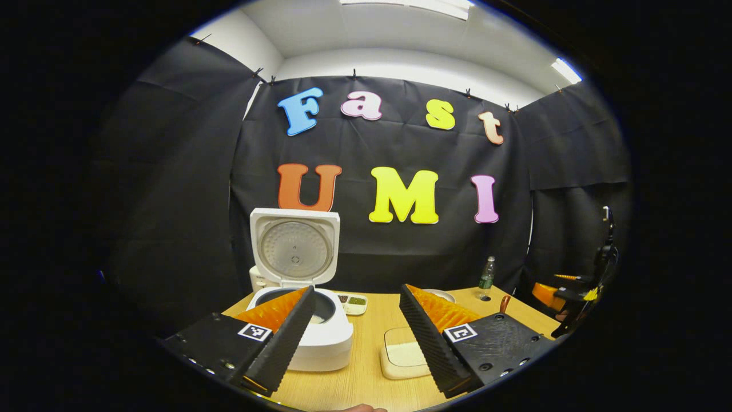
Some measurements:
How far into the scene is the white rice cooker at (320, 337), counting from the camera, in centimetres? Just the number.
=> 22.4
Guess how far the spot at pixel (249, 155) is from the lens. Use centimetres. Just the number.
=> 77.7
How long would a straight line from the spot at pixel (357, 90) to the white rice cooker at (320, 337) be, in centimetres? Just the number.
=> 120.9
